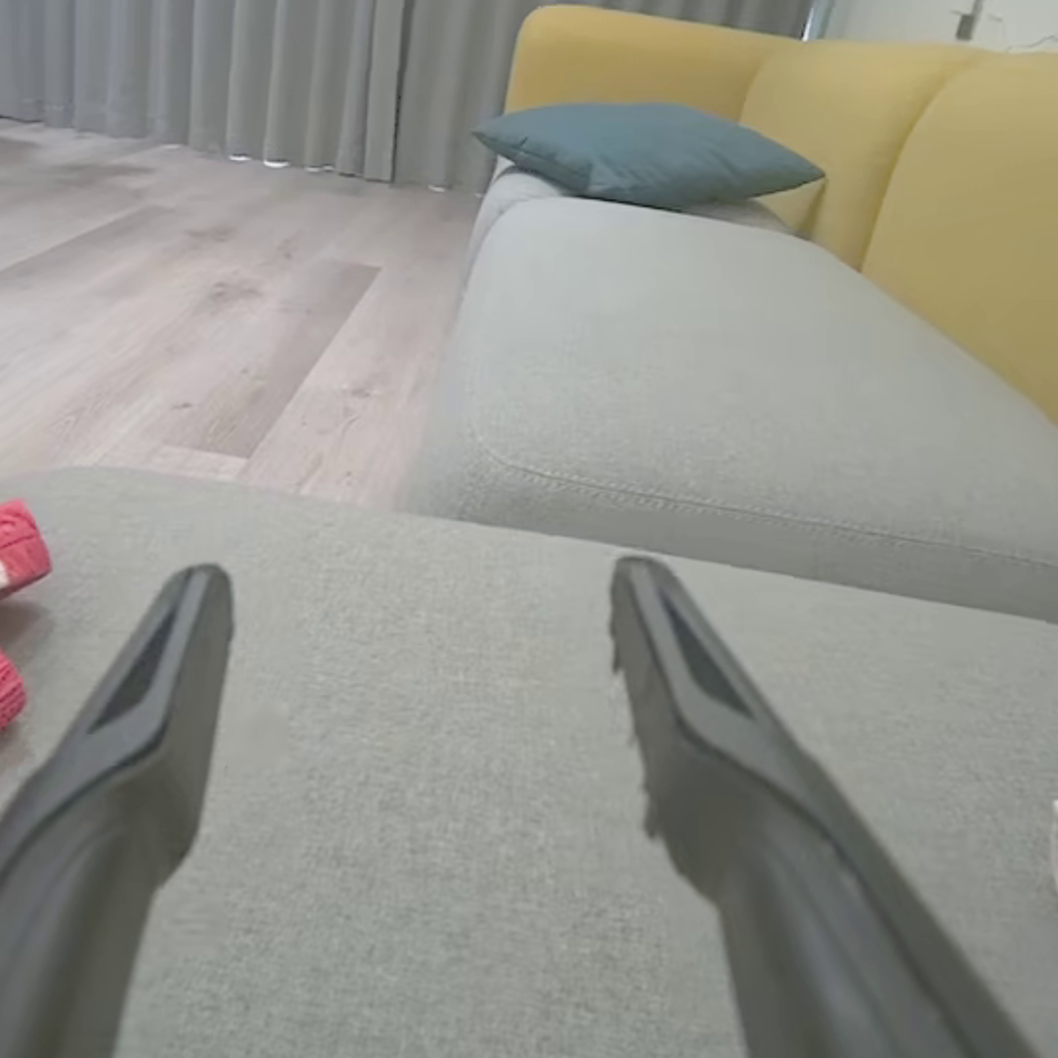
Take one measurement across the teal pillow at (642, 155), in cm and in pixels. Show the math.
Actual size: about 53.2 cm
Endpoints: (500, 155), (798, 155)
Size in the image = 798 - 500 = 298 px
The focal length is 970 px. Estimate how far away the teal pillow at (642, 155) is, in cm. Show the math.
Distance from the camera = focal length * actual size / size in the image = 970 * 53.2 / 298 = 173.2 cm
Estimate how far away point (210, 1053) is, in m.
0.221
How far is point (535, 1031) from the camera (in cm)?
23.3
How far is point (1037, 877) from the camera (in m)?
0.291
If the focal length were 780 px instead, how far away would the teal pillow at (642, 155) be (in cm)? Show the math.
Distance from the camera = focal length * actual size / size in the image = 780 * 53.2 / 298 = 139.2 cm
